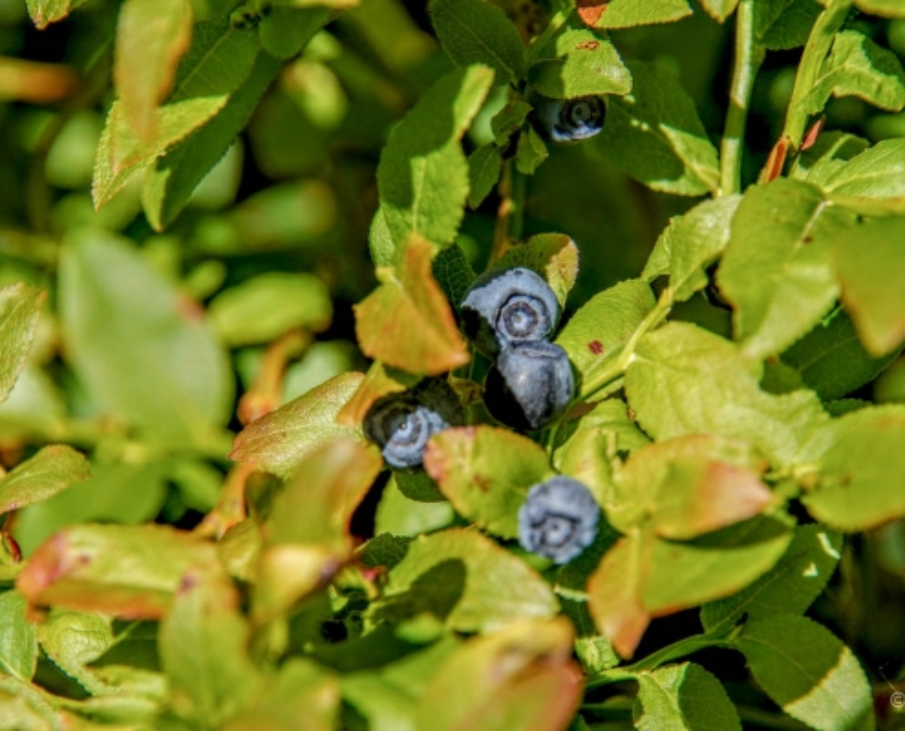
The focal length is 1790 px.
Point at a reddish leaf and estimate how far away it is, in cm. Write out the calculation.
Position in the image: (114, 569)
Opposite edges: (17, 580), (216, 558)
Size in pixels = sqrt((216 - 17)^2 + (580 - 558)^2) = 200 px
Physical size: about 1.6 cm
Depth = focal length * physical size / size in pixels = 1790 * 1.6 / 200 = 14.3 cm
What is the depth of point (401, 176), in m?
0.154
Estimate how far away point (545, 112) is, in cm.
17.7
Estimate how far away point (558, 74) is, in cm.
17.1
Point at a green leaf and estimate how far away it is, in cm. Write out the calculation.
Position in the image: (139, 342)
Opposite edges: (66, 242), (211, 437)
Size in pixels = sqrt((211 - 66)^2 + (437 - 242)^2) = 243 px
Physical size: about 1.8 cm
Depth = focal length * physical size / size in pixels = 1790 * 1.8 / 243 = 13.3 cm
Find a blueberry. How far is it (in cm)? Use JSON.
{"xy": [412, 421], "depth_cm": 15.2}
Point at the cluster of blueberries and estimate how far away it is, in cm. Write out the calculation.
Position in the image: (507, 395)
Opposite edges: (474, 282), (540, 552)
Size in pixels = sqrt((540 - 474)^2 + (552 - 282)^2) = 278 px
Physical size: about 2.4 cm
Depth = focal length * physical size / size in pixels = 1790 * 2.4 / 278 = 15.5 cm
